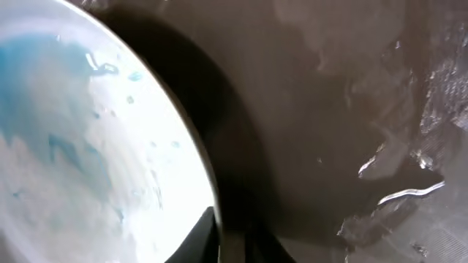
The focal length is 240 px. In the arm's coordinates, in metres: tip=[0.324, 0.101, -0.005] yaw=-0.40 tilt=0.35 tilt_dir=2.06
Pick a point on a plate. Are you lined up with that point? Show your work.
Plate: at (88, 146)
Going straight down, the gripper lands at: (234, 212)
Error right in the picture ~ -0.068 m
Error up in the picture ~ 0.023 m
Picture right, in the arm's axes = (cos(yaw), sin(yaw)) = (cos(-0.40), sin(-0.40)) = (0.921, -0.389)
Picture up, in the arm's axes = (-sin(yaw), cos(yaw)) = (0.389, 0.921)
Move = error right * picture right + error up * picture up = -0.068 * (0.921, -0.389) + 0.023 * (0.389, 0.921) = (-0.054, 0.048) m
Target = tip + move = (0.324, 0.101) + (-0.054, 0.048) = (0.270, 0.149) m
Distance to move = sqrt((-0.054)**2 + 0.048**2) = 0.072 m
Lined up (within 0.02 m)? 0.072 >= 0.02, so no
